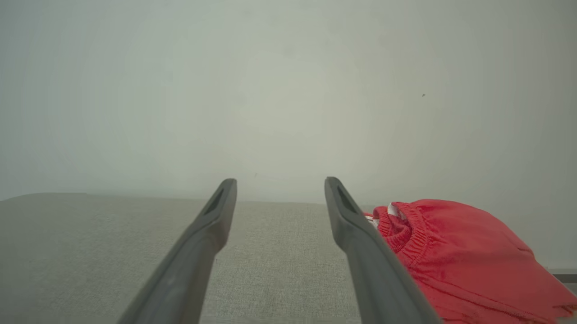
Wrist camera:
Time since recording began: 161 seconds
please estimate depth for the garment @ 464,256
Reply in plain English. Around 0.211 metres.
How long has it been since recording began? 161 seconds
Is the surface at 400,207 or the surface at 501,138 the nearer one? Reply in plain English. It looks like the surface at 400,207 is nearer.
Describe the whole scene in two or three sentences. Two dark gripper fingers reach in from the bottom of the view over a plain grey surface. A crumpled red item with a gathered, ribbed-looking part lies on the right. A pale, mostly bare wall fills the background.
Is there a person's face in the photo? No, there isn't.
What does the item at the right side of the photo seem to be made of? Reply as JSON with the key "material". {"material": "fabric"}
